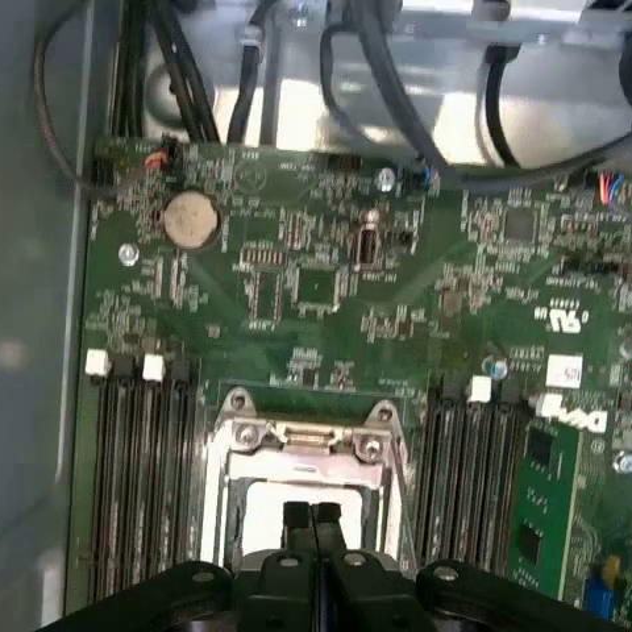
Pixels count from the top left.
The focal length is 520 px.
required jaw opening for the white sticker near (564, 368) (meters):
0.013
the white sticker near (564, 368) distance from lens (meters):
0.196
